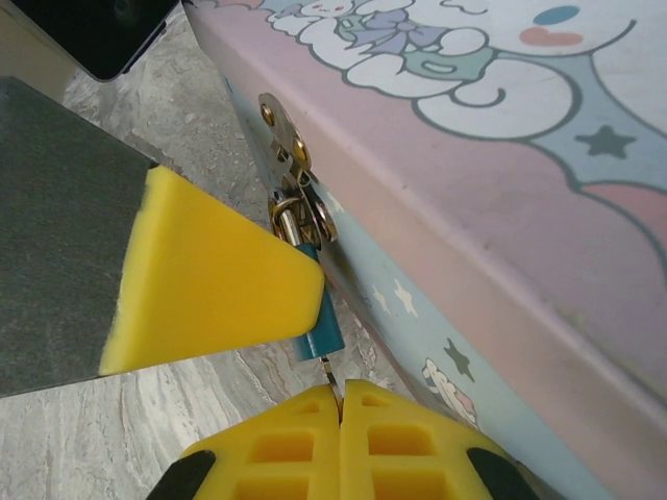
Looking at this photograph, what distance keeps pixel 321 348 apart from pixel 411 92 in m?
0.052

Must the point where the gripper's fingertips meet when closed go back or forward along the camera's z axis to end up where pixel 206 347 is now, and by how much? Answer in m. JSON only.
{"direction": "back", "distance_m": 0.024}

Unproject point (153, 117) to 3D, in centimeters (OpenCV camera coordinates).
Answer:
(-16.9, -12.5, 37.8)

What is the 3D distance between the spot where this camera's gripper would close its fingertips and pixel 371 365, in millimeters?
71

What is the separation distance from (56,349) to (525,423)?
0.070 m

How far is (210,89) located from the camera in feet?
1.139

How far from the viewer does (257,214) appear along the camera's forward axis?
0.785 ft

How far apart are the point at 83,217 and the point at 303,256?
0.039 meters

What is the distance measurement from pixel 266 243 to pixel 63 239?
3.3cm

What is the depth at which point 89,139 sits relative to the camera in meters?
0.066

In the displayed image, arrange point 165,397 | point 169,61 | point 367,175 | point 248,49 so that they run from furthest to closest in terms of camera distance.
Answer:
point 169,61 > point 165,397 > point 248,49 > point 367,175

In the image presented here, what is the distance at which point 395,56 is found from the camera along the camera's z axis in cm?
7.2

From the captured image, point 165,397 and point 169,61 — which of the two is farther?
point 169,61

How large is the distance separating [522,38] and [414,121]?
0.077 feet

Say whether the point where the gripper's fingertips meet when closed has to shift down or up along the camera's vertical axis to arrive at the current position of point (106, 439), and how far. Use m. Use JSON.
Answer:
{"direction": "down", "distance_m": 0.065}

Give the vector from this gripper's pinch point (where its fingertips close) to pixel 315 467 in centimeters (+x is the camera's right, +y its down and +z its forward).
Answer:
(-0.4, -0.3, -3.4)

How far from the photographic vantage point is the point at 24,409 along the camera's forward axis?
26.2cm

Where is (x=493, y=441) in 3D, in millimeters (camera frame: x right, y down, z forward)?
(26, 31, 67)

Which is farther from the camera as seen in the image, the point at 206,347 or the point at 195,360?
the point at 195,360

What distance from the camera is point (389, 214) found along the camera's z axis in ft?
0.198

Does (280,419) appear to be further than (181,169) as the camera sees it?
No

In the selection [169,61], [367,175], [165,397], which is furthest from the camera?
[169,61]

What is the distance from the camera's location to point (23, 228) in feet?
0.208

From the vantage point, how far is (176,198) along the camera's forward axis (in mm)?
66

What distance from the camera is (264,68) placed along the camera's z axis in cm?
8.5

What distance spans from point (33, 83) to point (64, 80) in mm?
43

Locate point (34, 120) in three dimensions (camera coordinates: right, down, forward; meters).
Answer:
(-0.049, -0.021, 0.066)
